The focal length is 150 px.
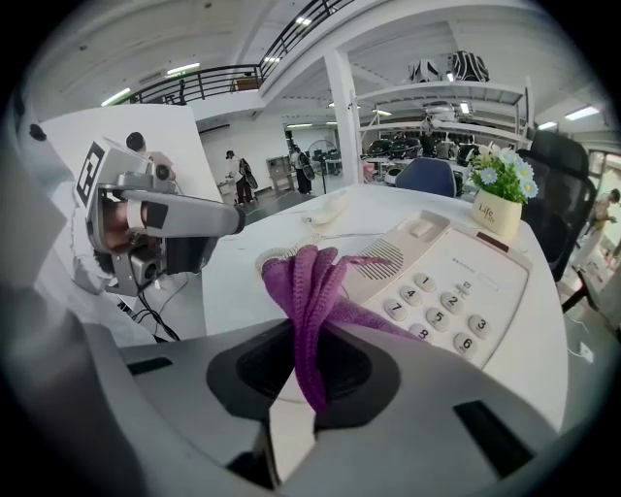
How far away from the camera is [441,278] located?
10.1 centimetres

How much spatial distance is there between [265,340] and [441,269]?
0.152 m

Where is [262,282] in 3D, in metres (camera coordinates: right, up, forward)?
(-0.071, -0.057, 0.216)

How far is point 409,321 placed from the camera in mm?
91

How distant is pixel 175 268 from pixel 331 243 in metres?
0.240

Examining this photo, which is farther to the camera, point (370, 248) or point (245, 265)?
point (245, 265)

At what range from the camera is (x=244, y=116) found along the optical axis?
3.291 m

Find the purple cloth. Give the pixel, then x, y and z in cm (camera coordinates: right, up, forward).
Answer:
(309,282), at (0.0, -2.6, 10.0)

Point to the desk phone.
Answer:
(456, 282)

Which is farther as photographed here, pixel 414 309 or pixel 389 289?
pixel 389 289

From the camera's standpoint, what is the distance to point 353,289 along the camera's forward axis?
13.5cm

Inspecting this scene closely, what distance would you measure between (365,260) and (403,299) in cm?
5.7

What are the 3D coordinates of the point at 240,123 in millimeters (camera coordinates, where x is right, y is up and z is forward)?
(-2041, 3640, 3355)

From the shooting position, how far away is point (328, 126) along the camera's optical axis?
15.277 feet

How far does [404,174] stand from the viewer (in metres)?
0.918

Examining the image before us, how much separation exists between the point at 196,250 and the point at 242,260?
0.539 feet

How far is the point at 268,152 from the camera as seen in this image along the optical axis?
13.862ft

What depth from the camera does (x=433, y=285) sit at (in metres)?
0.100

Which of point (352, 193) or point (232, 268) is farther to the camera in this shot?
point (352, 193)
